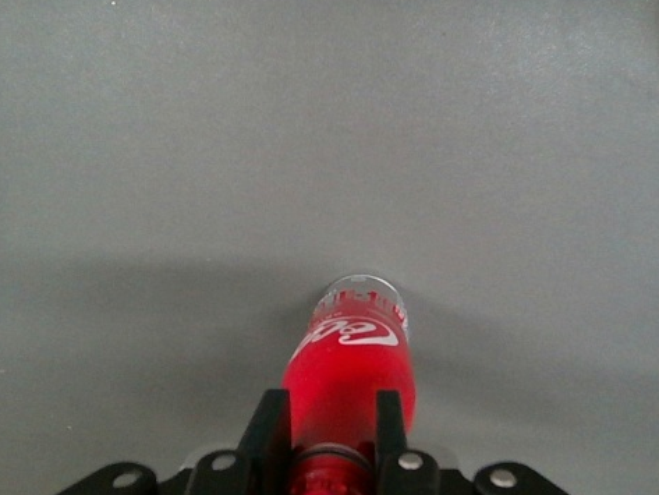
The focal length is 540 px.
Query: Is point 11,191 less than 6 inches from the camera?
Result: no
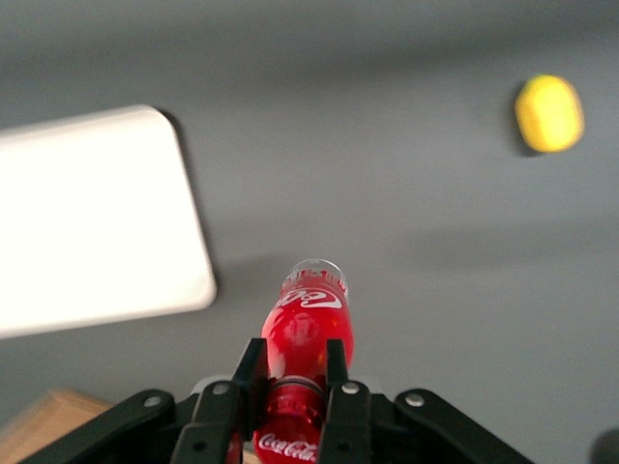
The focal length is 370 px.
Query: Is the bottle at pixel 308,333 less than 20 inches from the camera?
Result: yes
